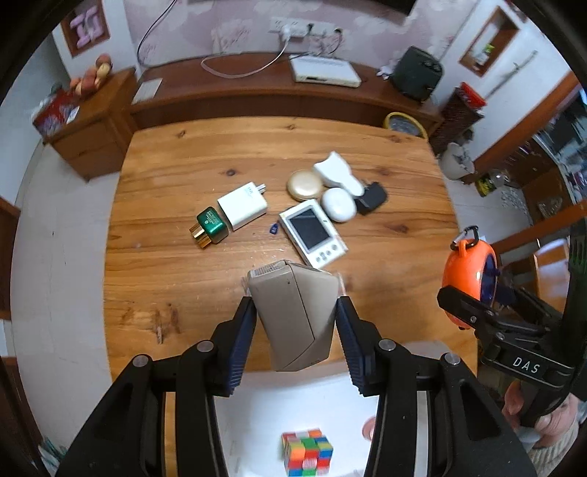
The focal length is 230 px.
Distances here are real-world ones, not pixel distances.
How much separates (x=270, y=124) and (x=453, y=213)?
1.351ft

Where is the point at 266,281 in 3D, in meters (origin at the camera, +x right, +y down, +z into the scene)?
(-0.014, 0.017, 0.106)

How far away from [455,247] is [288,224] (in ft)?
0.660

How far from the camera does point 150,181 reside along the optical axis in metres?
0.303

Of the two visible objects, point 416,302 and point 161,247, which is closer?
point 161,247

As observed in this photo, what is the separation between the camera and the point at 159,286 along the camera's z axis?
0.265m

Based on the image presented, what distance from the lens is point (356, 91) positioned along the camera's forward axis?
2.892 ft

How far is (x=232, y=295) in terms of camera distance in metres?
0.280

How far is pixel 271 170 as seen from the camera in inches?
13.44

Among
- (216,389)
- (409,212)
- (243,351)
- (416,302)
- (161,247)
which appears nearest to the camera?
(216,389)

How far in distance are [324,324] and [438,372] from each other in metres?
0.064

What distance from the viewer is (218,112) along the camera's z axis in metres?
0.895

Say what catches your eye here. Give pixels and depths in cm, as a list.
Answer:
- white oval case (338,204): 31.7 cm
- white tray (294,404): 24.9 cm
- gold cap (199,233): 26.2 cm
- wooden sideboard (257,91): 80.7 cm
- gold compact (305,185): 32.3 cm
- white charger (243,205): 28.8 cm

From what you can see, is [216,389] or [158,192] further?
[158,192]

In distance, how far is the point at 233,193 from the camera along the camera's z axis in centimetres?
29.1

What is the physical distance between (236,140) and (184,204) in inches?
5.58

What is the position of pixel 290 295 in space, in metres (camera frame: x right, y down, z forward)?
(-0.002, 0.024, 0.108)

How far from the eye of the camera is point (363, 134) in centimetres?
40.2
